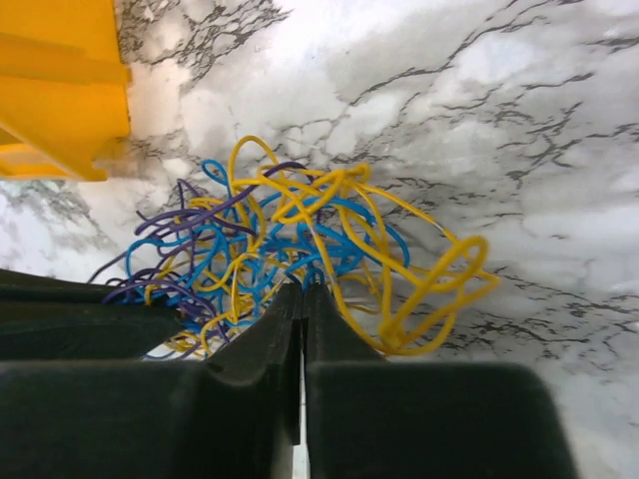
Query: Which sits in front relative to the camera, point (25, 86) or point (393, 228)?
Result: point (393, 228)
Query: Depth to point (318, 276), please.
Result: approx. 6.1in
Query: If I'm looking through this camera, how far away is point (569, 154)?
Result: approx. 4.3in
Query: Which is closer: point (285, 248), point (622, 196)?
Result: point (622, 196)
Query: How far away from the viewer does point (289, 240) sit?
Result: approx. 6.5in
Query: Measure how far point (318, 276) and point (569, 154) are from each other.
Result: approx. 3.7in
